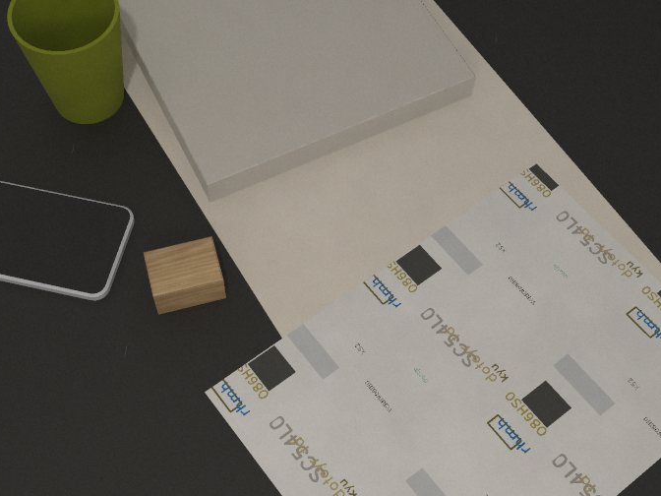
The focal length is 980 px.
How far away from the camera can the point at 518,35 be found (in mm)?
791

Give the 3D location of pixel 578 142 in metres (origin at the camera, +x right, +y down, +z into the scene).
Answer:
(0.186, -0.079, 0.743)

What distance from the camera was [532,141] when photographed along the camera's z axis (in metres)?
0.742

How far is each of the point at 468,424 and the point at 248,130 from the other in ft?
0.851

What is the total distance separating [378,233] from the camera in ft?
2.296

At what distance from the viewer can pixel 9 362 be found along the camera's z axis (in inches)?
25.40

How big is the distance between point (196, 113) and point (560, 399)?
0.324m

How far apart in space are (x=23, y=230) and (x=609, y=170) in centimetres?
42.7

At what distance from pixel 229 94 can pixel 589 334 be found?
1.010ft

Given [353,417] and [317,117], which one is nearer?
[353,417]

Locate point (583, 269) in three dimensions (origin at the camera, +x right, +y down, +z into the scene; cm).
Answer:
(17.7, 1.5, 69.0)

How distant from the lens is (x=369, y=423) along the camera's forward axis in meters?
0.632

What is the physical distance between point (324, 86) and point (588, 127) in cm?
20.3

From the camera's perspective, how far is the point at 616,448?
629mm

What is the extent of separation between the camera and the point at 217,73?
73.4 centimetres

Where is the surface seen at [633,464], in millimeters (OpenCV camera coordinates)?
(191, 136, 625)

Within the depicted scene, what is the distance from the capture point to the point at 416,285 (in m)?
0.680

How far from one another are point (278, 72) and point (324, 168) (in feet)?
0.268

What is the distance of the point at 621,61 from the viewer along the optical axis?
78.1cm
